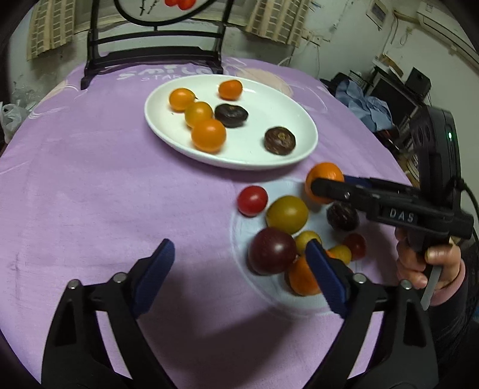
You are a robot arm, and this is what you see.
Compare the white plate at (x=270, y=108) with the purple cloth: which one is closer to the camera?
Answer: The purple cloth.
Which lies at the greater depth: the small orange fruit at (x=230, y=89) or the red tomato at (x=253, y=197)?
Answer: The small orange fruit.
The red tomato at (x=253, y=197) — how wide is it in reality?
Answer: Approximately 0.031 m.
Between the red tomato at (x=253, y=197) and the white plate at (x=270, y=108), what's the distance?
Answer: Approximately 0.226 m.
